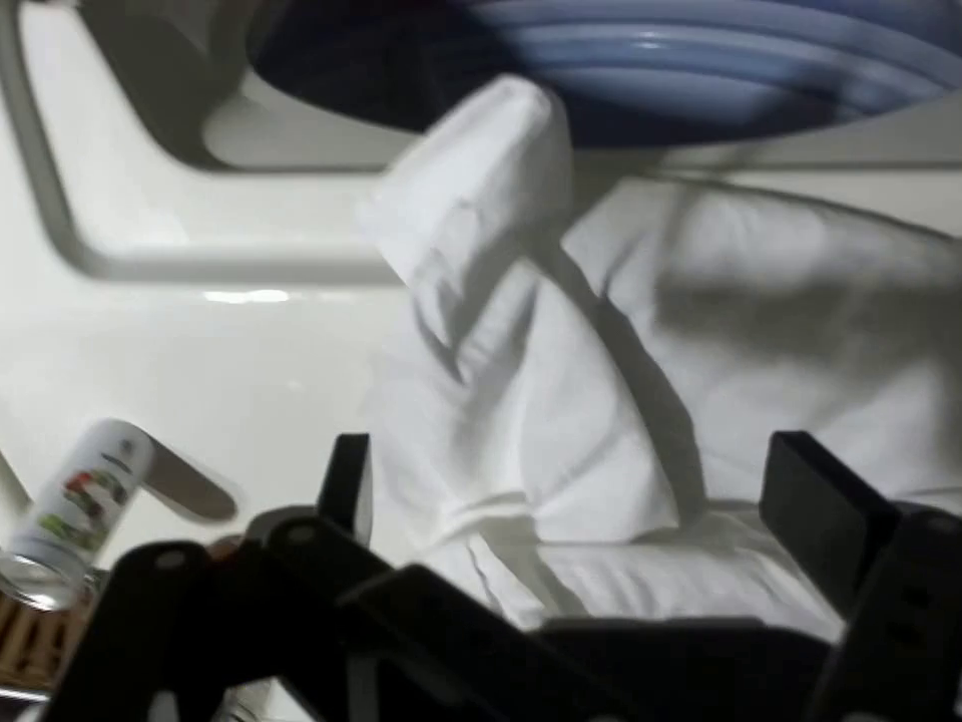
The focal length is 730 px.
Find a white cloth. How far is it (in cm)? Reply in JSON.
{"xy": [645, 324], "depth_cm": 32.5}
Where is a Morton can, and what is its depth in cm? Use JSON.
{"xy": [44, 558], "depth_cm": 33.2}
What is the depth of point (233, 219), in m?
0.351
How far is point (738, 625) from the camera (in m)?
0.097
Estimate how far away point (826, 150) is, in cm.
32.8
